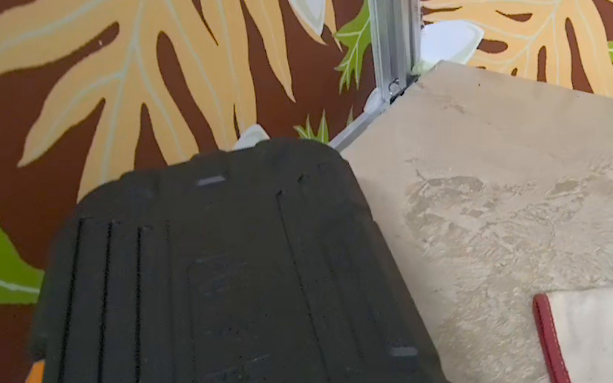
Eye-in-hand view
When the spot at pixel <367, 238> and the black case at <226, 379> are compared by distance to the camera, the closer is the black case at <226, 379>.
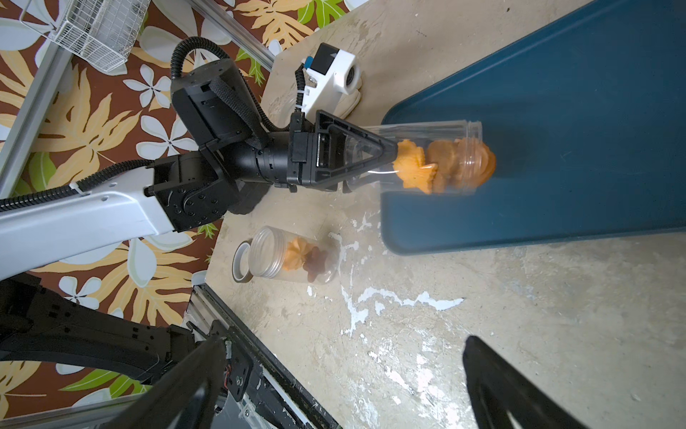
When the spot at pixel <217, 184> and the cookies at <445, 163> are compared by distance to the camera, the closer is the cookies at <445, 163>.
